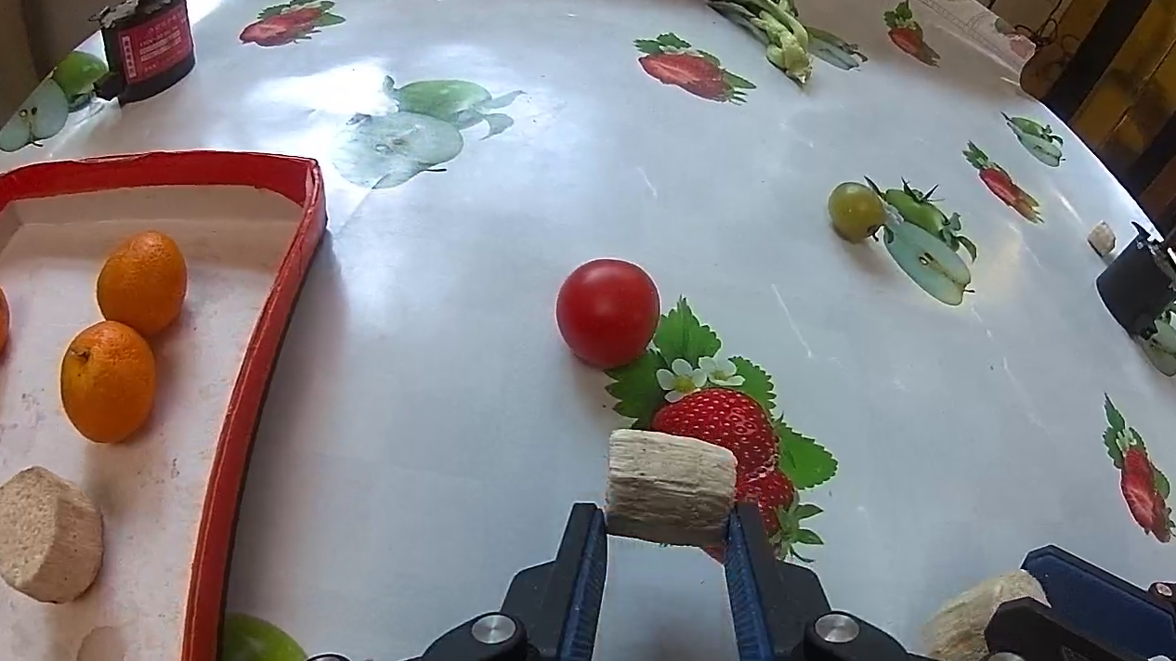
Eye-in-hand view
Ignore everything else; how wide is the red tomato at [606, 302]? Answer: 3.1 cm
